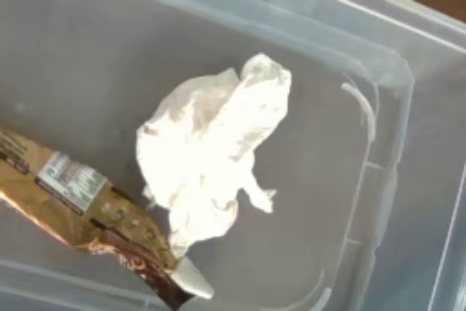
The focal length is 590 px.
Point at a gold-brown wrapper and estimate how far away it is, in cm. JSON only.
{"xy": [48, 186], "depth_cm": 29.6}
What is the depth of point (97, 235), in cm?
30.0
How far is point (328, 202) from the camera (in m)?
0.355
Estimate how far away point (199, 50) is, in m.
0.344
